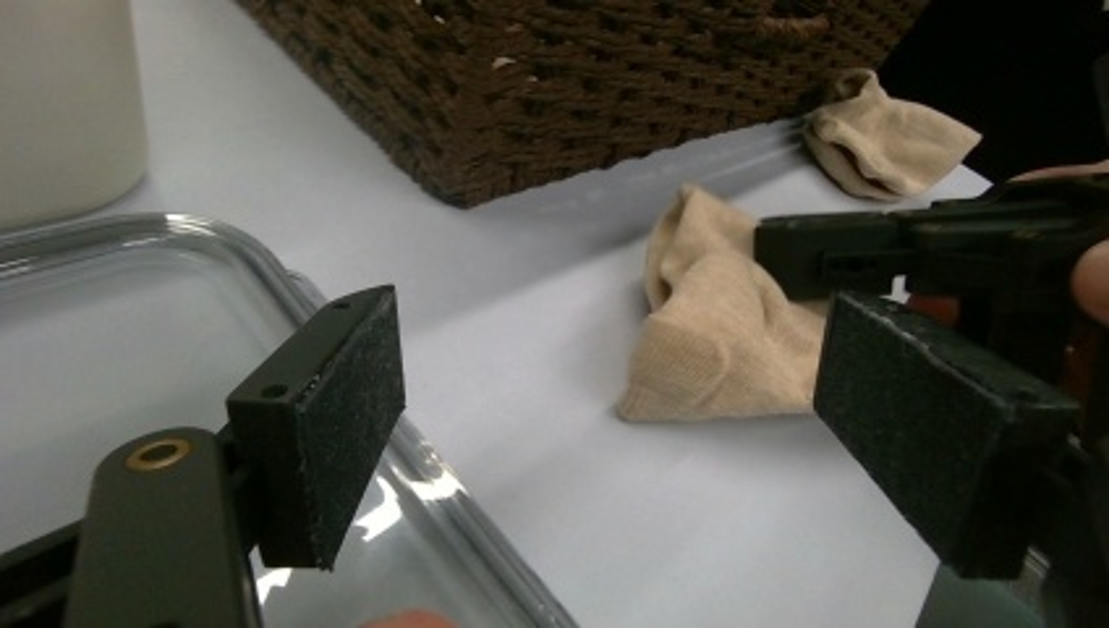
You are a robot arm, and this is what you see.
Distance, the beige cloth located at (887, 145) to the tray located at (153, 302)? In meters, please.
Straight line: 0.342 m.

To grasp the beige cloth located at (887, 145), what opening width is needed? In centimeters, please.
Roughly 7.6 cm.

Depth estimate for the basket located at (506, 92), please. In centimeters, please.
The camera is 17.7 cm from the basket located at (506, 92).

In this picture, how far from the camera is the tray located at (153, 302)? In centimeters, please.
Close to 13.8 cm.

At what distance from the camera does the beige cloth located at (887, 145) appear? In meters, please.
Maybe 0.310 m.

